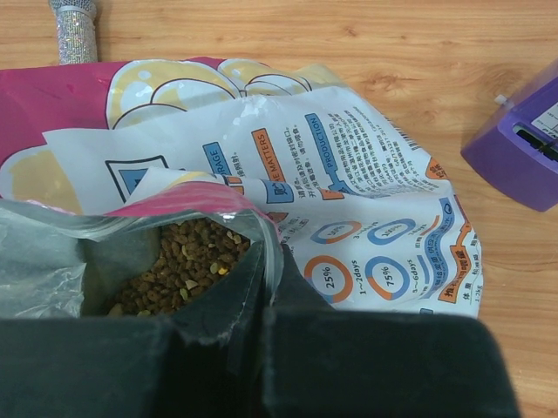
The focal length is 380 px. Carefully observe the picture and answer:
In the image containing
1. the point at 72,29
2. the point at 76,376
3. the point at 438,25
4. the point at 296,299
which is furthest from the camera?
the point at 72,29

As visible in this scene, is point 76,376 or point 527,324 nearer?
point 76,376

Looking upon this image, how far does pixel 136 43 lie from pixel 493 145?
40.9 cm

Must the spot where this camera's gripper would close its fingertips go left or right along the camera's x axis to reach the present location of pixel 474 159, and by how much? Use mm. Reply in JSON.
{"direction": "right", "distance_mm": 191}

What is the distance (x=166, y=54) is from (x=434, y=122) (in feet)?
1.032

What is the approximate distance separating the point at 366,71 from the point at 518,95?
146 millimetres

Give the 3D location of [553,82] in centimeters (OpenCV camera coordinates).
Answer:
(18.9, -8.8, 25.4)

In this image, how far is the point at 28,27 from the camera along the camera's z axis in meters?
0.484

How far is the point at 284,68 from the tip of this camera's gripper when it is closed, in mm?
317

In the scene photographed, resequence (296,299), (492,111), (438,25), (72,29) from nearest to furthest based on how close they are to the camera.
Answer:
(296,299), (492,111), (438,25), (72,29)

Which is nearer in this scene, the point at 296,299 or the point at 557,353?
the point at 296,299

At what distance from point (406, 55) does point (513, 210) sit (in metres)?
0.191

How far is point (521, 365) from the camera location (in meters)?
0.325

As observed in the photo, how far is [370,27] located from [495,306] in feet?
1.024

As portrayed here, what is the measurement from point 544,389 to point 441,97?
284mm

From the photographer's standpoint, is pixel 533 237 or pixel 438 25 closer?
pixel 533 237

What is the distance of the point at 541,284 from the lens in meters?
0.334

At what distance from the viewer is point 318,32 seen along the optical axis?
416mm

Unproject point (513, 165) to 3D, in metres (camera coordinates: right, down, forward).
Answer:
(0.200, -0.037, 0.316)

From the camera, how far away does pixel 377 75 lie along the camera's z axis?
395 mm

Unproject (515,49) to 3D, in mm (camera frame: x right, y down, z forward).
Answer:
(242, -164, 377)

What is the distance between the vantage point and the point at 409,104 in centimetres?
38.4

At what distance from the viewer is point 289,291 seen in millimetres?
95

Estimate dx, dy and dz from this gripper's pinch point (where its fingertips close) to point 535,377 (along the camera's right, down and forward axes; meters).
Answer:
(0.229, 0.130, 0.172)

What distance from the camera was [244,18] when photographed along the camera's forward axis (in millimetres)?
434

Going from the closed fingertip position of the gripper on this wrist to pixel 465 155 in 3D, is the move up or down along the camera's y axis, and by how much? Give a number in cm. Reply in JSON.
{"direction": "up", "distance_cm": 6.9}

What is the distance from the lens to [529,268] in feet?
1.109
